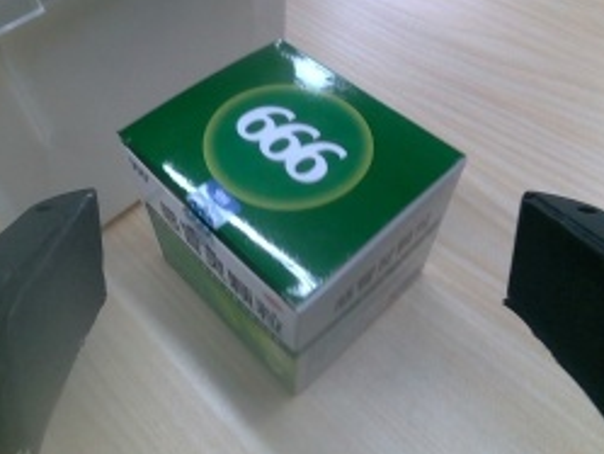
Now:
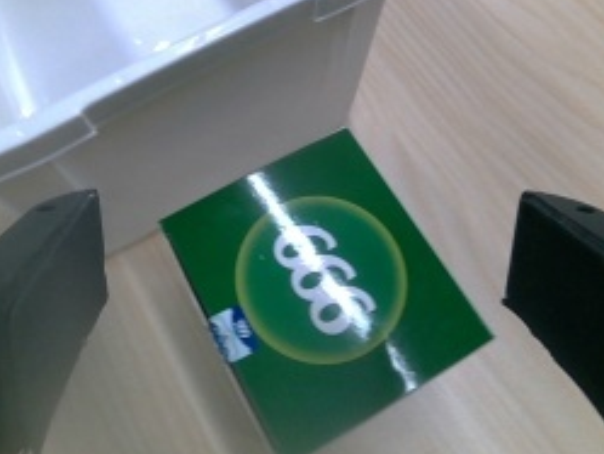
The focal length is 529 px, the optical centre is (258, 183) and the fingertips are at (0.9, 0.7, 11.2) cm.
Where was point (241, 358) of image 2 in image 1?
[224, 223]
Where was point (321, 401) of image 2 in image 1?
[317, 238]
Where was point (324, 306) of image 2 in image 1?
[298, 161]
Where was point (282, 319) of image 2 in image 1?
[259, 181]
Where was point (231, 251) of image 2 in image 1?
[196, 138]
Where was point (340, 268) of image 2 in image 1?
[305, 131]
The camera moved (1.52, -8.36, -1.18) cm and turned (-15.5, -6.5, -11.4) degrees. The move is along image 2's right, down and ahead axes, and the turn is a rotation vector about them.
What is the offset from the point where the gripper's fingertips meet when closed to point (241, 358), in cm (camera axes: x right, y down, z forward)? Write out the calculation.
Match in image 1: (224, 223)
Lens distortion: small
With the camera's turn undone = (224, 223) rotated by (15.5, 6.5, 11.4) degrees = (291, 78)
Parallax in y = 78 - 358 = -280 px
Pixels from centre = 78 - 183 = -105 px
Depth = (focal length * move down - pixels from centre * move ahead) / parallax = (529 * (-8.36) - (-105) * (-1.18)) / (-280) = (-4422.44 - 123.9) / (-280) = -4546.34 / (-280) = 16.2 cm
Right of the camera = (x - centre x) * depth / focal length = (241 - 258) * 16.2 / 529 = -0.5 cm
Down from the camera = (y - centre y) * depth / focal length = (358 - 183) * 16.2 / 529 = 5.4 cm
From the fingertips = (right, down, depth) - fingertips = (-0.5, 5.4, 16.2) - (0.9, 0.7, 11.2) = (-1.4, 4.7, 5.0) cm
If I closed now, would that point be between the fingertips? no
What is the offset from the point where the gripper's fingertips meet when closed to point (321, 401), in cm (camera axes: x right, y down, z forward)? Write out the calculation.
Match in image 1: (317, 238)
Lens distortion: small
With the camera's turn undone = (317, 238) rotated by (15.5, 6.5, 11.4) degrees = (381, 111)
Parallax in y = 111 - 401 = -290 px
Pixels from centre = 111 - 183 = -72 px
Depth = (focal length * move down - pixels from centre * move ahead) / parallax = (529 * (-8.36) - (-72) * (-1.18)) / (-290) = (-4422.44 - 84.96) / (-290) = -4507.4 / (-290) = 15.5 cm
Right of the camera = (x - centre x) * depth / focal length = (321 - 258) * 15.5 / 529 = 1.8 cm
Down from the camera = (y - centre y) * depth / focal length = (401 - 183) * 15.5 / 529 = 6.4 cm
From the fingertips = (right, down, depth) - fingertips = (1.8, 6.4, 15.5) - (0.9, 0.7, 11.2) = (0.9, 5.7, 4.3) cm
If I closed now, would that point be between the fingertips? no
